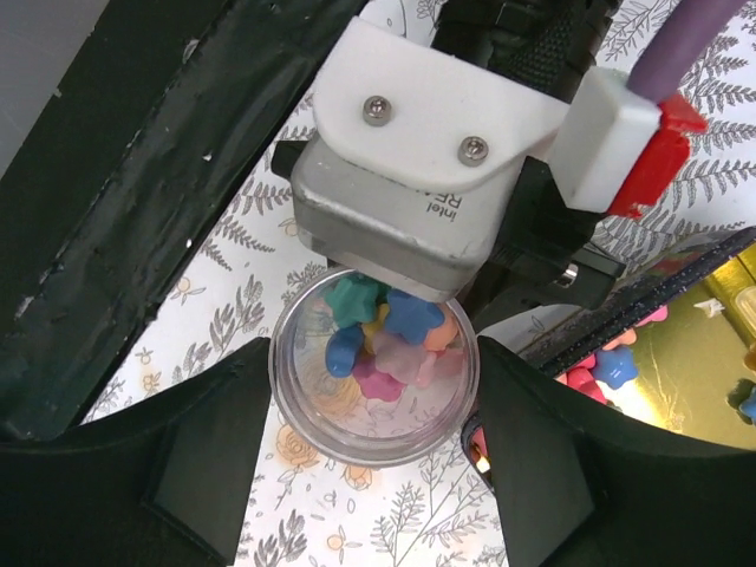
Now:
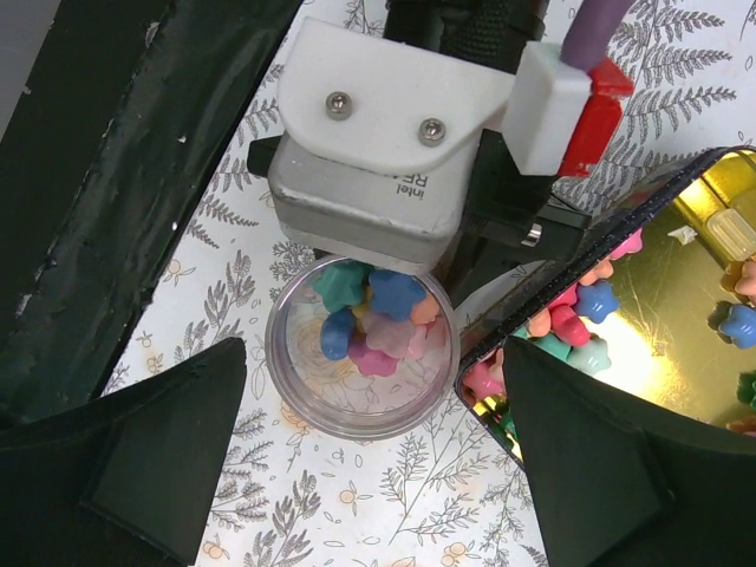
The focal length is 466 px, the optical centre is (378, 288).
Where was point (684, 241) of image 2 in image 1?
[710, 314]
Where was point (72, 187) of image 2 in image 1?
[90, 193]
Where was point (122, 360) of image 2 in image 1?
[118, 375]
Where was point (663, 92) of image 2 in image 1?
[699, 162]
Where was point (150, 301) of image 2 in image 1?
[154, 317]
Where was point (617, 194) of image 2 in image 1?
[644, 259]
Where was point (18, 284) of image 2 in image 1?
[21, 285]
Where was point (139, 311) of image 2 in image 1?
[142, 326]
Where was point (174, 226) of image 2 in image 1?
[188, 243]
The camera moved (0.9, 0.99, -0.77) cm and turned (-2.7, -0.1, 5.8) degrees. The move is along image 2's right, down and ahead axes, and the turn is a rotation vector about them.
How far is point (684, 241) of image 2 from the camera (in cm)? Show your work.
In image 1: (710, 314)
Lens distortion: small
Corrected for the turn = (710, 314) rotated by (2.7, 0.1, -5.8) degrees = (711, 258)
Parallax in x = 711 - 684 = 27 px
Pixels from centre = 711 - 378 = 333 px
Depth = (focal length * move right - pixels from centre * move ahead) / parallax = (466 * 0.9 - 333 * (-0.77)) / 27 = (419.4 - (-256.41)) / 27 = 675.81 / 27 = 25.0 cm
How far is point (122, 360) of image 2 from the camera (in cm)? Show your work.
In image 1: (118, 375)
Lens distortion: small
Corrected for the turn = (118, 375) rotated by (2.7, 0.1, -5.8) degrees = (130, 378)
Parallax in y = 378 - 360 = 18 px
Pixels from centre = 378 - 288 = 90 px
Depth = (focal length * move down - pixels from centre * move ahead) / parallax = (466 * 0.99 - 90 * (-0.77)) / 18 = (461.34 - (-69.3)) / 18 = 530.64 / 18 = 29.5 cm
